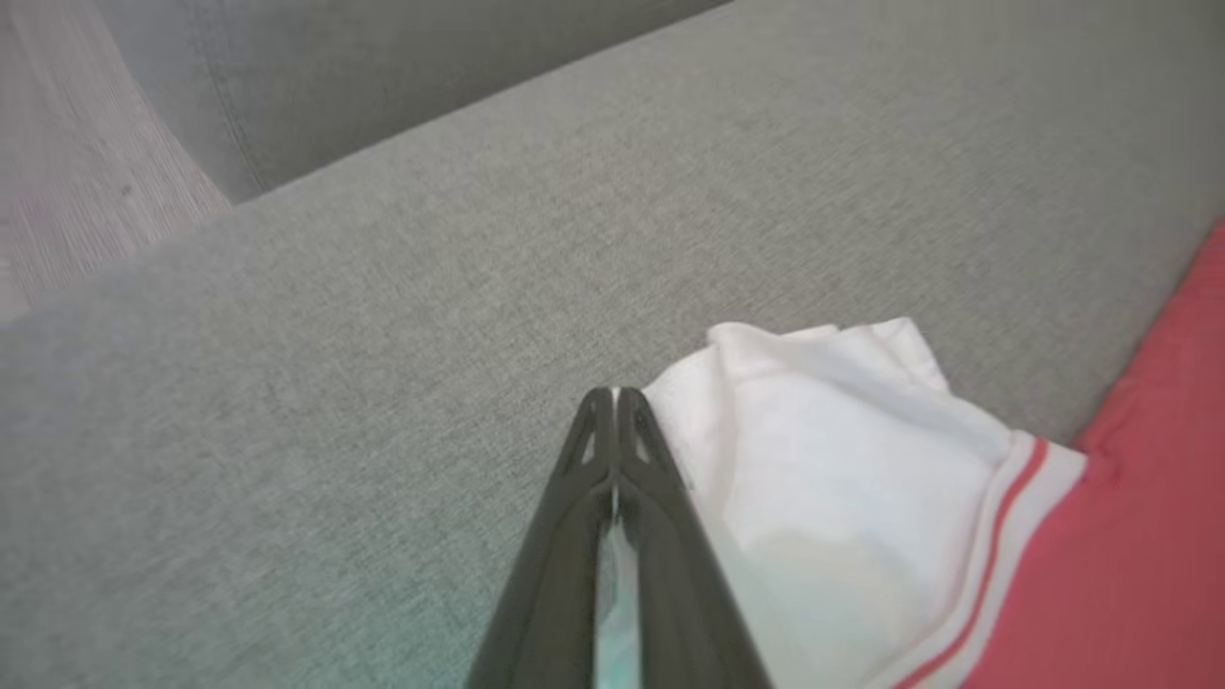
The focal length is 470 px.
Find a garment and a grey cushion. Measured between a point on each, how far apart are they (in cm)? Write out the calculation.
Garment: at (874, 494), depth: about 11.1 cm
Grey cushion: at (835, 161), depth: about 15.7 cm
Difference in the image plane: about 10.2 cm
Depth difference = 15.7 - 11.1 = 4.6 cm
Total distance = sqrt(difference in the image plane^2 + depth difference^2) = sqrt(10.2^2 + 4.6^2) = 11.2 cm
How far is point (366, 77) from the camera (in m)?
0.236
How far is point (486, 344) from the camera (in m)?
0.123
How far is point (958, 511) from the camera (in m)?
0.111
